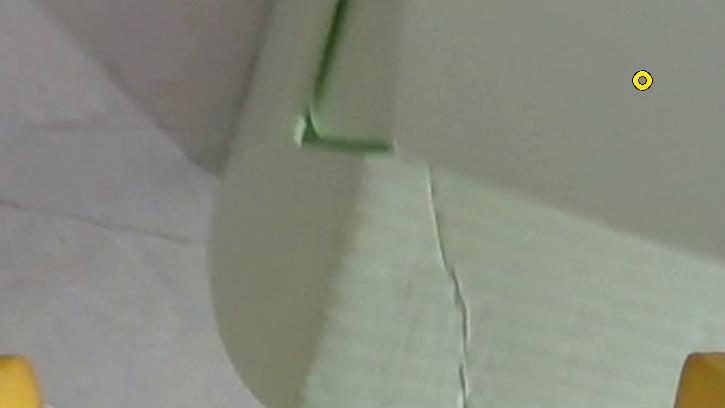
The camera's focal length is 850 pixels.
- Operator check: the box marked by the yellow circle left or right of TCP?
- Going by the photo, right.
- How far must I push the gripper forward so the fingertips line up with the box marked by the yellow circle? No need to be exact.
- Looks like 7 cm.
